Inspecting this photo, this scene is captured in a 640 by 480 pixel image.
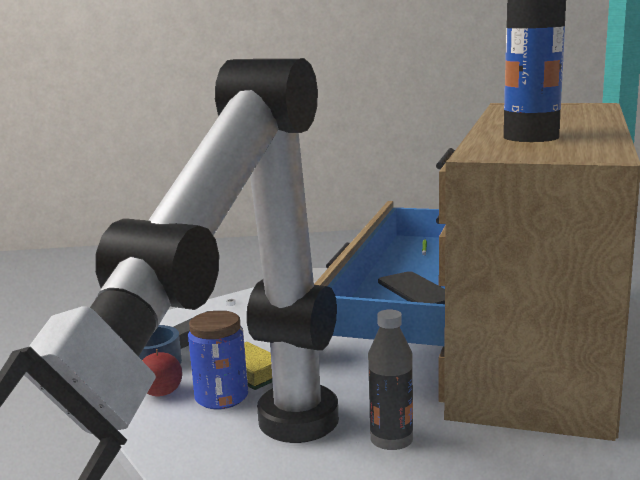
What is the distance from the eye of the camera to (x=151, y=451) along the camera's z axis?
1009 mm

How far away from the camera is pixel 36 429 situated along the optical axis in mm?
2383

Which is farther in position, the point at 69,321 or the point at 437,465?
the point at 437,465

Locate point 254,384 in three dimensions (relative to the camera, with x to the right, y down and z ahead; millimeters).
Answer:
(-99, 217, 1152)

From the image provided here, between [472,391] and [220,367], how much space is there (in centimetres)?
35.0

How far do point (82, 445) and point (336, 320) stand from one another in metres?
1.494

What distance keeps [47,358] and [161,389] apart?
51.0 cm

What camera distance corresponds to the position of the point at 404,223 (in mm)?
1512

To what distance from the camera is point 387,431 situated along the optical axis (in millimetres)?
980

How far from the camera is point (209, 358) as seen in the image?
3.528 feet

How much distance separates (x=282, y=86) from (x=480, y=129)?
42.3cm

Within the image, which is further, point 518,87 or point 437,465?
point 518,87

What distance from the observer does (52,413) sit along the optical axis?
8.116 ft

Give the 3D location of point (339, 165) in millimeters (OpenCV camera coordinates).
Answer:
(106, -405, 4166)

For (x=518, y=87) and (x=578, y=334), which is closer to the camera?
(x=578, y=334)

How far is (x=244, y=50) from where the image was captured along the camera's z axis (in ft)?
12.971

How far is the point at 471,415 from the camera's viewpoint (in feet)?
3.402
